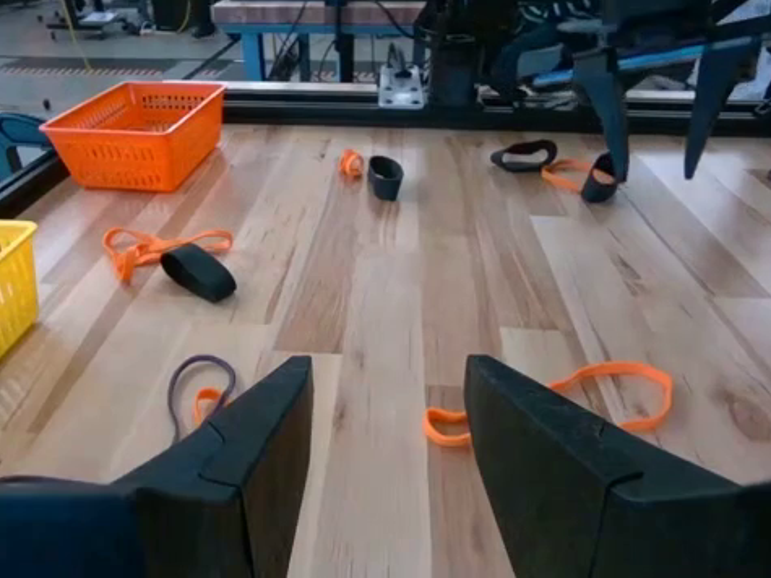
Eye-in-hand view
How should the gripper move laterally to back off from the orange basket at column 133, row 140: to the right or to the left? right
Gripper should back off from the orange basket at column 133, row 140. Down or up in the image? down
